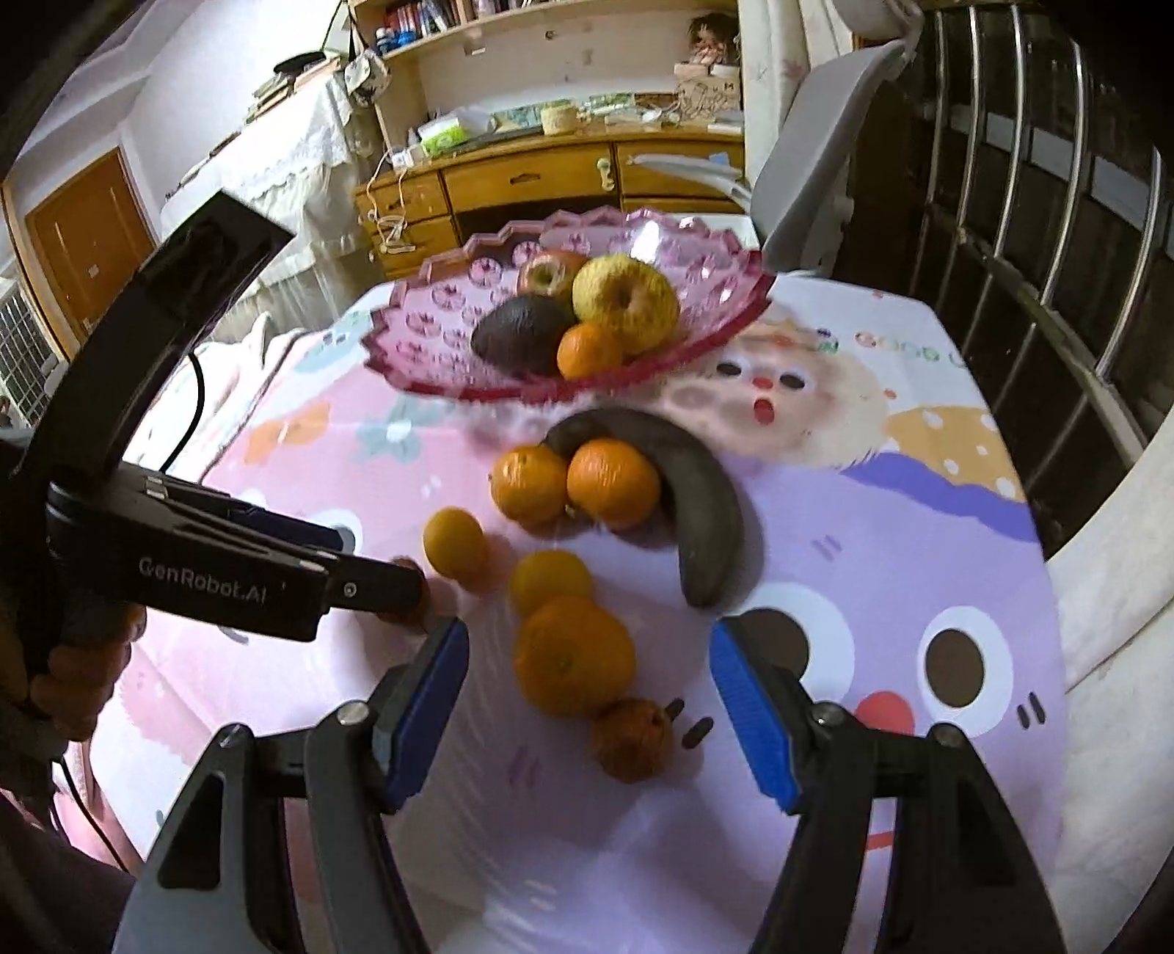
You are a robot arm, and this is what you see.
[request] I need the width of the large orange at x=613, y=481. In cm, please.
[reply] 4.4 cm.
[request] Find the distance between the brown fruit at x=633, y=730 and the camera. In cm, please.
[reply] 14.2 cm.
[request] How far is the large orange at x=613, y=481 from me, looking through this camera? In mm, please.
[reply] 197 mm.
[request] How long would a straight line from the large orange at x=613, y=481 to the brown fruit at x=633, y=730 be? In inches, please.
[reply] 4.1 in.
